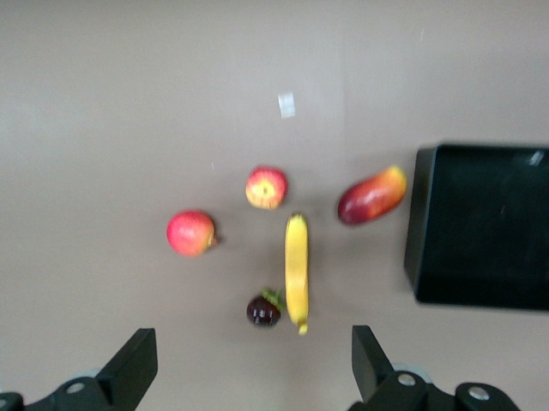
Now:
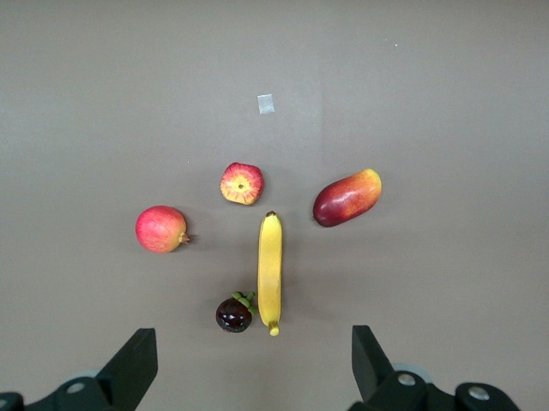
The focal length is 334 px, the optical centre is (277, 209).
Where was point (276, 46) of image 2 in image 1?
[296, 45]
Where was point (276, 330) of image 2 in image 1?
[305, 327]
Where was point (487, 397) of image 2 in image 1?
on the gripper
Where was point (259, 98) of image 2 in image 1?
[280, 98]
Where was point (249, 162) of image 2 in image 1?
[272, 163]
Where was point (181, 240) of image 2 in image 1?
[210, 244]
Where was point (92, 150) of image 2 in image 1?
[121, 158]
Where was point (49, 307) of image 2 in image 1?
[92, 305]
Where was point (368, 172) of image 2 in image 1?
[392, 172]
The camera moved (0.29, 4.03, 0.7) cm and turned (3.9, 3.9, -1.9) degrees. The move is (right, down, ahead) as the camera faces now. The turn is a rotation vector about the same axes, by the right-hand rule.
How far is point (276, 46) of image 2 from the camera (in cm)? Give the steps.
Same point in image 1: (296, 45)
Lens distortion: small
With the camera's turn undone = (296, 45) rotated by (-3.9, -3.9, 1.9) degrees = (278, 73)
Shift in y = 73 - 46 = 27 px
Pixels from centre = 73 - 209 = -136 px
Depth = (focal length * move down - pixels from centre * move ahead) / shift = (334 * 4.03 - (-136) * 0.7) / 27 = (1346.02 - (-95.2)) / 27 = 1441.22 / 27 = 53.4 cm
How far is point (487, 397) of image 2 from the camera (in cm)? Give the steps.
Same point in image 1: it moves with the camera, so can't triangulate
Depth by eye: about 9.2 cm
